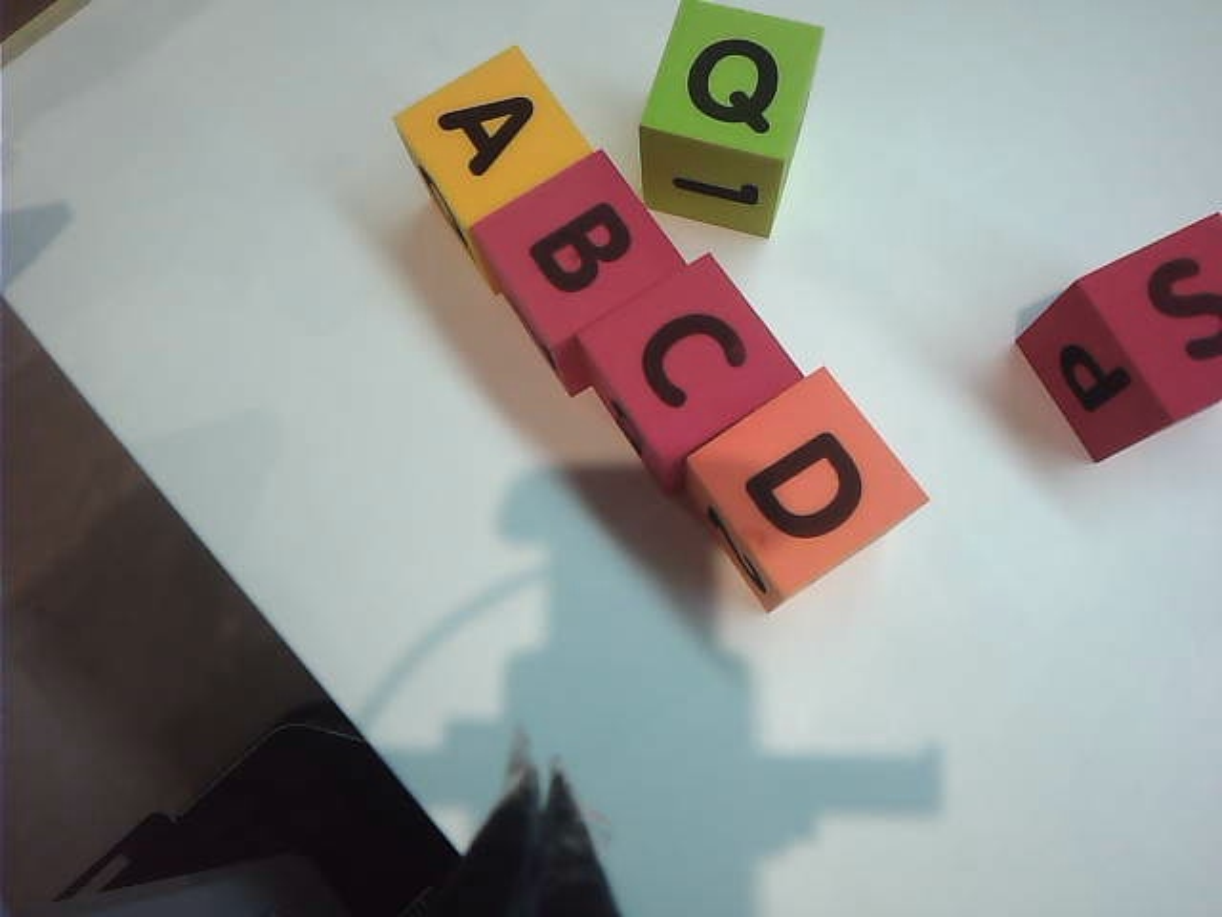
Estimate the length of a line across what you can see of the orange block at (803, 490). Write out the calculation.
Real size: about 4.9 cm
Edges: (752, 414), (848, 557)
Size in pixels = sqrt((848 - 752)^2 + (557 - 414)^2) = 172 px
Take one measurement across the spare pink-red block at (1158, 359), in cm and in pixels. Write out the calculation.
Real size: about 5.0 cm
Edges: (1110, 264), (1188, 417)
Size in pixels = sqrt((1188 - 1110)^2 + (417 - 264)^2) = 172 px
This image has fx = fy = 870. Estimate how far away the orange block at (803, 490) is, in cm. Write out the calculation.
Distance from the camera = focal length * real size / size in pixels = 870 * 4.9 / 172 = 24.8 cm
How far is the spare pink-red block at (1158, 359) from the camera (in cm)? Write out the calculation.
Distance from the camera = focal length * real size / size in pixels = 870 * 5.0 / 172 = 25.3 cm
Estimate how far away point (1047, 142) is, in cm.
32.5
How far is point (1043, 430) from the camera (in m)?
0.299
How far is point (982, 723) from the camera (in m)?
0.278
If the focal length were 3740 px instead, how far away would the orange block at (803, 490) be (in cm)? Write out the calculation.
Distance from the camera = focal length * real size / size in pixels = 3740 * 4.9 / 172 = 106.5 cm
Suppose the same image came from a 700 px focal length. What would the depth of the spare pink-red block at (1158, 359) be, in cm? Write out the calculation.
Distance from the camera = focal length * real size / size in pixels = 700 * 5.0 / 172 = 20.3 cm
